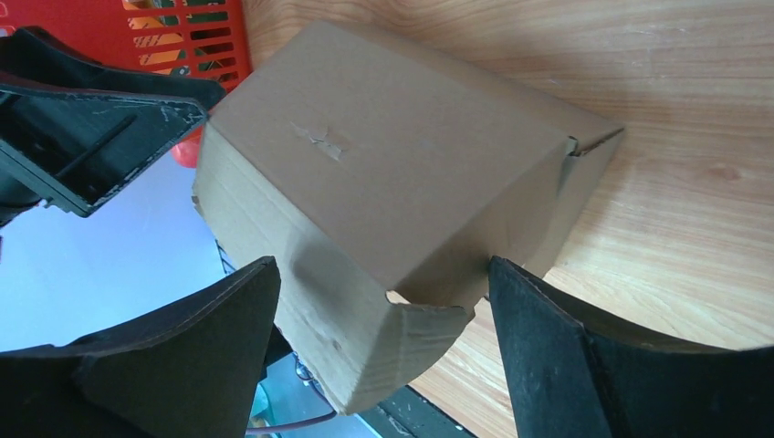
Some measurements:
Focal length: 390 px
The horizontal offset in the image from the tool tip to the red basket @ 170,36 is 19.1 centimetres left.
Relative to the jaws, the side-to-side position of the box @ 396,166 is 1.1 centimetres right.
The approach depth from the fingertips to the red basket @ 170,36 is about 27.4 centimetres.
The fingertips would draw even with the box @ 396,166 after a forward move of 2.8 centimetres.
